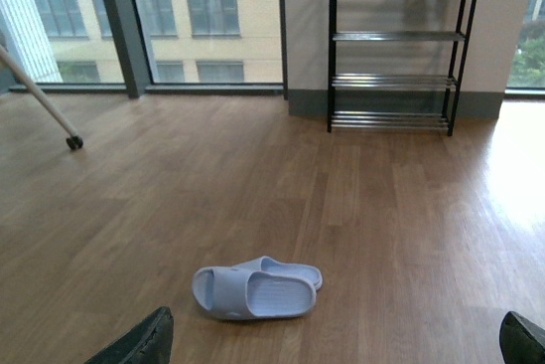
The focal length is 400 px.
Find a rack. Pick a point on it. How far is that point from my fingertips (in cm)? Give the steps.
Where the fingertips would meet: pixel (336, 321), depth ≈ 10.0 cm
Rack: pixel (447, 84), depth ≈ 168.8 cm
Forward = object depth - fingertip depth = 168.8 - 10.0 = 158.8 cm
Right of the fingertips ≈ 60.2 cm
Down from the fingertips ≈ -65.9 cm
Distance = √(forward² + right² + down²) = √(158.8² + 60.2² + (-65.9)²) = 182.2 cm
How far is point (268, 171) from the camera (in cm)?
133.7
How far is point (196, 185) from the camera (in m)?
1.259
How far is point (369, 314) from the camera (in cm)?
77.2
